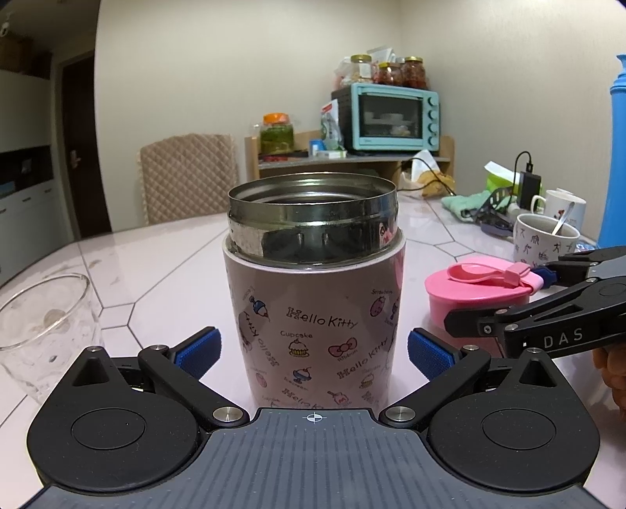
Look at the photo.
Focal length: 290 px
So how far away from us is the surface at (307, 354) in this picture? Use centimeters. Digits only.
11.0
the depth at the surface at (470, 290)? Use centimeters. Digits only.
17.7
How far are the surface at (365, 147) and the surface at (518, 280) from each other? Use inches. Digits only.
41.4
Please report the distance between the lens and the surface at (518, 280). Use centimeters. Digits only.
15.8
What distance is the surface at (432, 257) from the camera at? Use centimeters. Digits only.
35.0
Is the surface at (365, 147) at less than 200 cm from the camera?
Yes
